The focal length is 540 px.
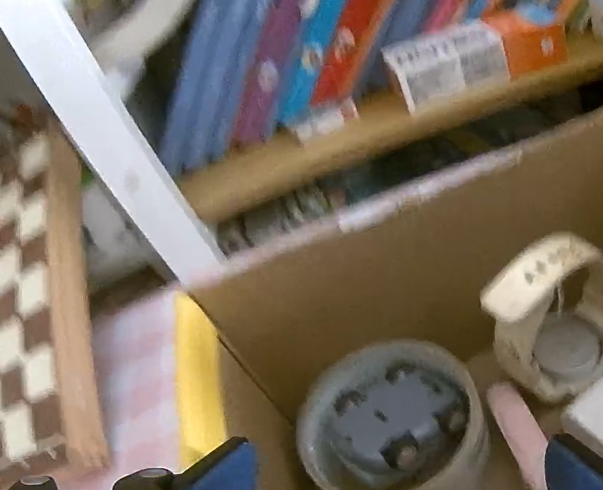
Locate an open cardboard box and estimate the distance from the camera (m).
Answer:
(416, 242), 0.233 m

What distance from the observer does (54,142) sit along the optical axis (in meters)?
0.421

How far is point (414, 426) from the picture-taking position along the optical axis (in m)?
0.215

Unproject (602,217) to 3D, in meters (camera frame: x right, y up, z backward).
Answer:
(0.143, 0.017, -0.232)

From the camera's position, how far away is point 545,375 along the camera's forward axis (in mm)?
232

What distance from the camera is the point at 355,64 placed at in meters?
0.439

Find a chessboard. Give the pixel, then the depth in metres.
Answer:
(11,307), 0.356 metres

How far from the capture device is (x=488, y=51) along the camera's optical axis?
387mm

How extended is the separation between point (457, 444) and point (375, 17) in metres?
0.343

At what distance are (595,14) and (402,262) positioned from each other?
340mm

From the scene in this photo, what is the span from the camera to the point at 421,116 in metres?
0.408

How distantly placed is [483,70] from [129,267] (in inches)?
14.51

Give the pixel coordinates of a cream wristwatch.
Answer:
(554, 314)

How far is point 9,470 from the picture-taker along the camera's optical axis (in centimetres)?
30.6

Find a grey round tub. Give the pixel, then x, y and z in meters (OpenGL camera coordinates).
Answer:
[394,430], at (0.038, -0.078, -0.216)

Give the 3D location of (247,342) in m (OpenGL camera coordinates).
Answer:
(-0.025, -0.044, -0.245)

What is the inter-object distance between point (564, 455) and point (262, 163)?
0.377 meters

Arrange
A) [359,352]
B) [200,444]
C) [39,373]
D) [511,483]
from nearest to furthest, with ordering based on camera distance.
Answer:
[200,444] < [511,483] < [359,352] < [39,373]

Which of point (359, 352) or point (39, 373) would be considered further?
point (39, 373)

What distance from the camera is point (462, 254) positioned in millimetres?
240

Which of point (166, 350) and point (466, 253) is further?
point (166, 350)
